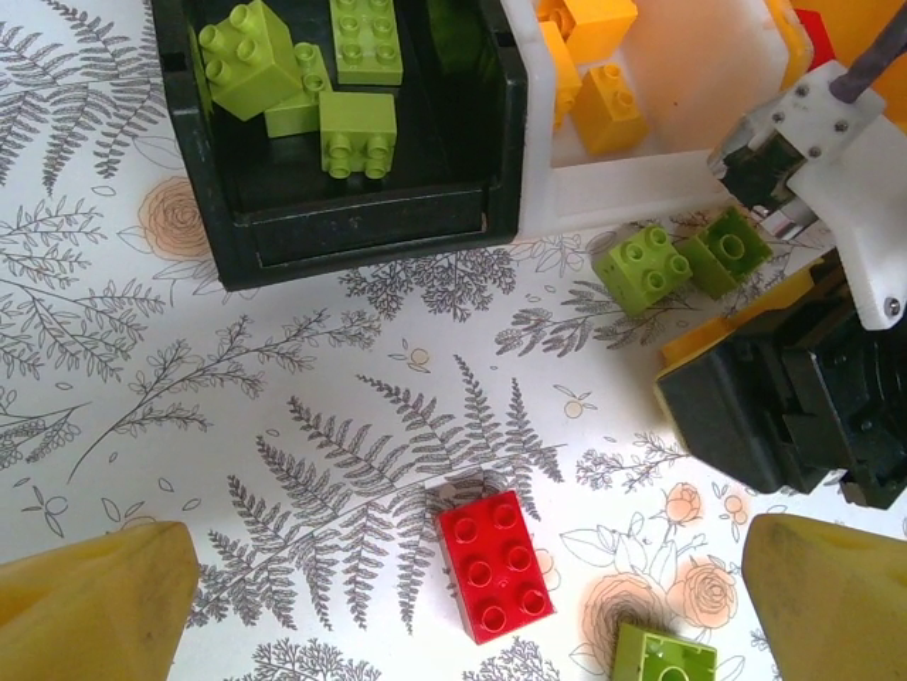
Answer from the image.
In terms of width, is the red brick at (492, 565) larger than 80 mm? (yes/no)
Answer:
no
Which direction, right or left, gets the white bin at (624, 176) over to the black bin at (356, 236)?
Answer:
left
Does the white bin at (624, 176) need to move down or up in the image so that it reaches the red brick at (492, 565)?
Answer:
down
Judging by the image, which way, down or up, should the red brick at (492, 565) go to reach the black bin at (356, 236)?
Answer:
up
